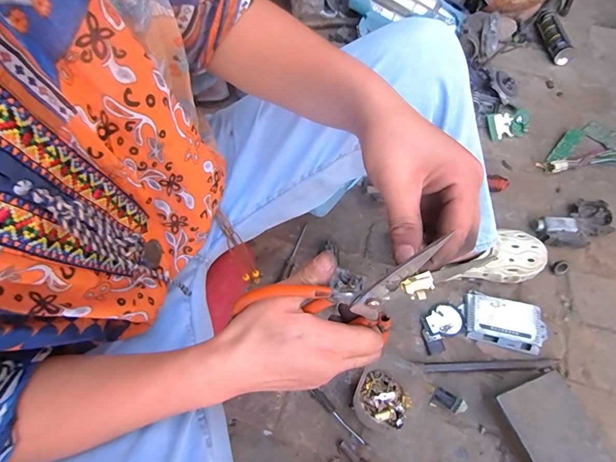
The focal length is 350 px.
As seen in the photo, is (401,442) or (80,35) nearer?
(80,35)

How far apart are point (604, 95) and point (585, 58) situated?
0.142 metres

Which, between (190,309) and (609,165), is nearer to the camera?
(190,309)

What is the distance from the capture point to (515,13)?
1101mm

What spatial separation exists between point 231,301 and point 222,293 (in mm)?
49

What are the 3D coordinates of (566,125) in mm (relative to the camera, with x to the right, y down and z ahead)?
(662, -270, 906)

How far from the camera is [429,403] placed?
63.3cm

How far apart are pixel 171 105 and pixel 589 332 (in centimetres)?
80.4

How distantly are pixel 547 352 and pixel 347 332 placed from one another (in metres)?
0.583

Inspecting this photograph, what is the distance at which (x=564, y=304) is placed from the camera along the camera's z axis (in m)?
0.701

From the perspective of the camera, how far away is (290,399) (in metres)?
0.656

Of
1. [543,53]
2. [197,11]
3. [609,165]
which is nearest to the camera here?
[197,11]

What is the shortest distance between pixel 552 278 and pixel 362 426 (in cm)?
48.3

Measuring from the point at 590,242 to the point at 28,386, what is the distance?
3.072 feet

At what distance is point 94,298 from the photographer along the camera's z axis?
0.281 metres

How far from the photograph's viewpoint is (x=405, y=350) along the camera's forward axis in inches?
26.52

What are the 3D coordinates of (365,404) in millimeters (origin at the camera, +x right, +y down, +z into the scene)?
(97, 294, 599)

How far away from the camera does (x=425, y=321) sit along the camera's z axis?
0.698 m

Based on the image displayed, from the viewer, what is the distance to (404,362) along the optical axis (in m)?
0.655

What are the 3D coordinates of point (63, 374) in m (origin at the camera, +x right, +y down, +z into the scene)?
(-0.192, 0.113, 0.277)

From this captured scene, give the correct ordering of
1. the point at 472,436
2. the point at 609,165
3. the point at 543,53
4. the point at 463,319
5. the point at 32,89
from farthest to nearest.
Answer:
the point at 543,53
the point at 609,165
the point at 463,319
the point at 472,436
the point at 32,89

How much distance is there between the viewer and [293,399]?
65.6 centimetres

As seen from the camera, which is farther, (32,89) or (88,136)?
(88,136)
